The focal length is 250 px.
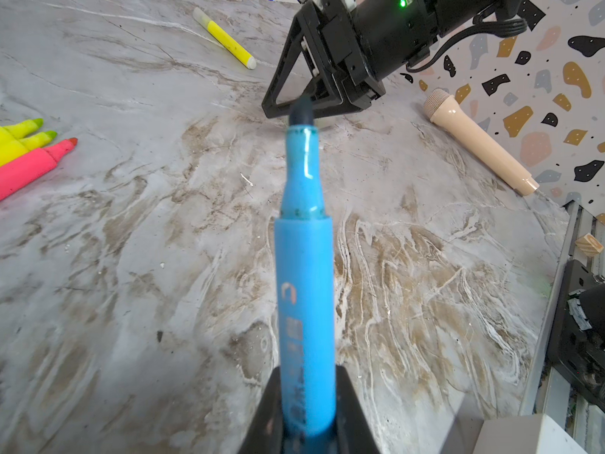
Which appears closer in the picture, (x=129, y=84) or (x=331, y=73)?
(x=331, y=73)

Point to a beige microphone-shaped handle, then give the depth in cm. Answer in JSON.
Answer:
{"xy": [477, 142], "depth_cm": 43.4}

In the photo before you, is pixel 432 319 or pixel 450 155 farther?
pixel 450 155

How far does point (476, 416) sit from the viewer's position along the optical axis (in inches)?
7.59

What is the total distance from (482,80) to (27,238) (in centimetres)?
72.0

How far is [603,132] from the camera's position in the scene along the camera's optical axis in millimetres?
430

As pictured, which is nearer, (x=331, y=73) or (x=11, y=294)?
(x=11, y=294)

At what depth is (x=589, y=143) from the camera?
1.463 ft

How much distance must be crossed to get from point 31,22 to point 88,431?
1.284 feet

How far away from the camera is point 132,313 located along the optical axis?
0.169 metres

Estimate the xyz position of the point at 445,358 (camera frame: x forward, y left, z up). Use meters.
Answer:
(0.213, -0.125, -0.108)

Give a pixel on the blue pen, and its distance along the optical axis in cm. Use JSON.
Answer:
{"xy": [303, 255], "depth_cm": 5.8}

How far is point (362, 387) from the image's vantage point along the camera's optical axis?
18.2 cm

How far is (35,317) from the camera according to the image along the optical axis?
0.154m

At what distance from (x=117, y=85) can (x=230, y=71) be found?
140mm

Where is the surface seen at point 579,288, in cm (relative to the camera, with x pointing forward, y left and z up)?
(31.3, -36.1, -7.4)

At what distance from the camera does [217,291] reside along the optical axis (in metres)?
0.192

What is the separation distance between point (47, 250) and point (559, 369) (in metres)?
0.447

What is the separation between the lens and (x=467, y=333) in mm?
235
